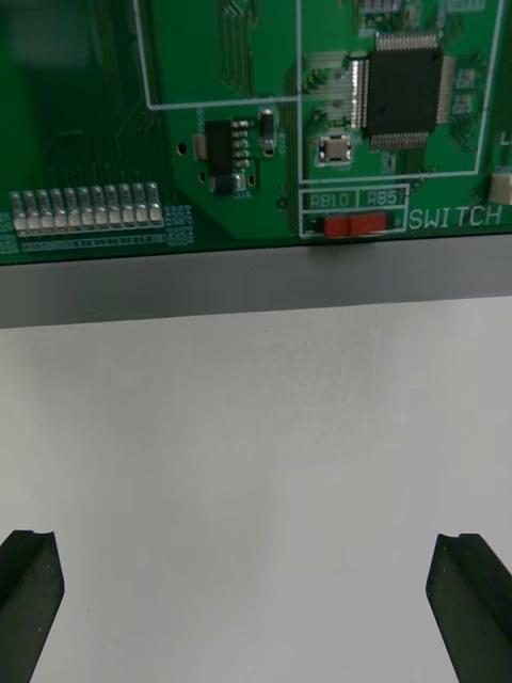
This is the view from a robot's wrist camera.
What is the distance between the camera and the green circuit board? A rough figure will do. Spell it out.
Six centimetres
